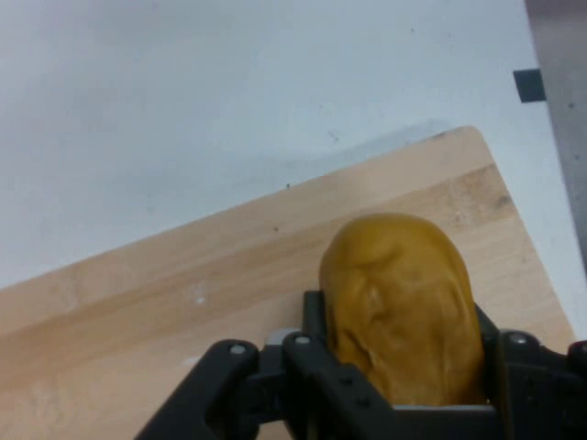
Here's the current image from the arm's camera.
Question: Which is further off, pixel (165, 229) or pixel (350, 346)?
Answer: Pixel (165, 229)

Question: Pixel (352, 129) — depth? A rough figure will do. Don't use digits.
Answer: Two hundred seventy-one millimetres

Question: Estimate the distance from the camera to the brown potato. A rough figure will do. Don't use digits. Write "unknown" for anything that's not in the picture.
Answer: One hundred forty-five millimetres

